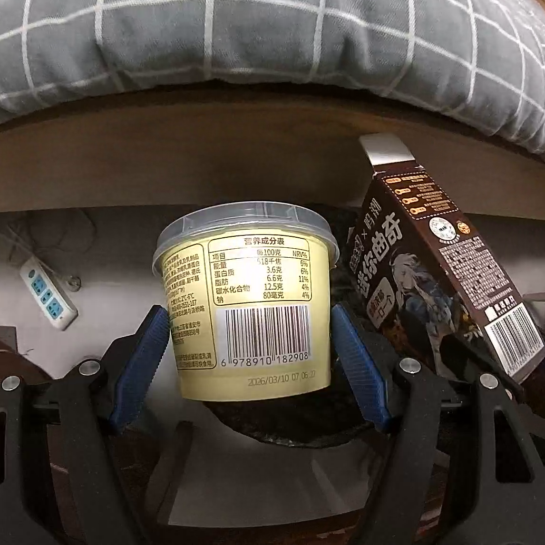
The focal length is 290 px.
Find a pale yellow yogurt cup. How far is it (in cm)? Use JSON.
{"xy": [247, 298], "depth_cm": 9.7}
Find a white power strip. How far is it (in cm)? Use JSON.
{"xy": [49, 296], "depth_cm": 49.1}
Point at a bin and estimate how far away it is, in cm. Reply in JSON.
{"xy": [299, 431], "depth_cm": 27.5}
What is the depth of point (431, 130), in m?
0.179
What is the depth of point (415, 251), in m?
0.141
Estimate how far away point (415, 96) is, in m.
0.127
